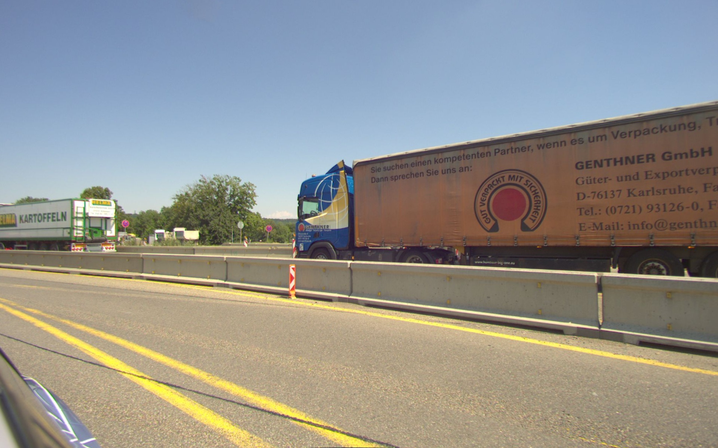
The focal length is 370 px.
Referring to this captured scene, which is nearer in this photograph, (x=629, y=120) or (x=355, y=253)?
(x=629, y=120)

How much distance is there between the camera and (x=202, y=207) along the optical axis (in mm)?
72636

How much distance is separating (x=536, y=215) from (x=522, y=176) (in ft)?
3.52

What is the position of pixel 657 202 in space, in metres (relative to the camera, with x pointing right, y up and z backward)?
(6.57, 0.43, -8.07)

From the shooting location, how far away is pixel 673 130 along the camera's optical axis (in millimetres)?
7949

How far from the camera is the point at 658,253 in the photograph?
8116mm

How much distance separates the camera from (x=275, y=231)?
156 feet

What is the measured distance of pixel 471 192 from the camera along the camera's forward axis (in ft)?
34.3

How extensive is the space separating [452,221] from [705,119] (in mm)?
5725

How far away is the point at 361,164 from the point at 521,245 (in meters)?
5.65

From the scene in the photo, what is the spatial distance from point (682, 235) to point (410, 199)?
638 centimetres

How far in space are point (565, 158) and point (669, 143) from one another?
195 centimetres

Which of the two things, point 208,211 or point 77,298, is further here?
point 208,211

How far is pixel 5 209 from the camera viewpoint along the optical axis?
2545 cm

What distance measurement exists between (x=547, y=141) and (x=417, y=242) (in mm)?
4375

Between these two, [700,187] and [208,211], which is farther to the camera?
[208,211]

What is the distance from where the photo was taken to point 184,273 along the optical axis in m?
10.5

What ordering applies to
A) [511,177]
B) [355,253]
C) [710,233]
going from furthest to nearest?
[355,253] > [511,177] > [710,233]

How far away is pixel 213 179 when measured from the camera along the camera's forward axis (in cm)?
7799

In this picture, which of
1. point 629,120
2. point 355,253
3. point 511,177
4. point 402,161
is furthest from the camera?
point 355,253

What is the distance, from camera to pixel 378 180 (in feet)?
40.2

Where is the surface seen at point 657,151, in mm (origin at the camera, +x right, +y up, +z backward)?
(6607, 1516, -8118)

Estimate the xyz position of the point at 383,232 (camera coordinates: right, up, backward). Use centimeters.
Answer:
(99, -31, -1204)
